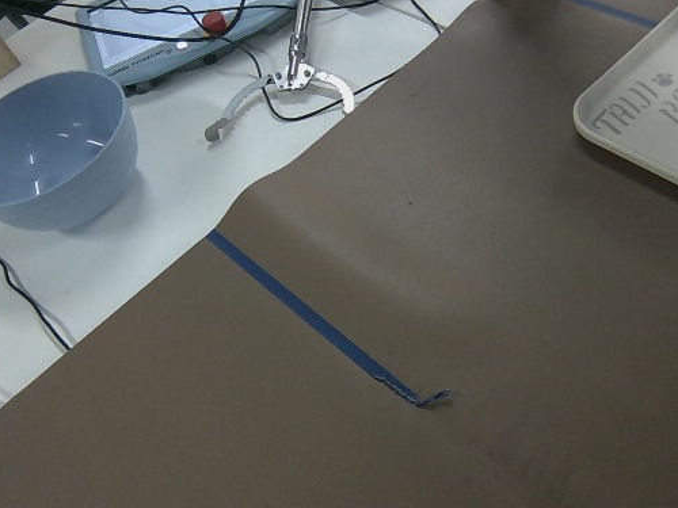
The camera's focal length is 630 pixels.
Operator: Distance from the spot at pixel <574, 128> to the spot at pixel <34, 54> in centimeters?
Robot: 79.8
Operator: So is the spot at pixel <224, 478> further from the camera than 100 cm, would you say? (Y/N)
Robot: N
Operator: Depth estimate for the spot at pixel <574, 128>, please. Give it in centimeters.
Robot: 50.2
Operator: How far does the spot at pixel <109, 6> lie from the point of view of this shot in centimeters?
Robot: 92.6
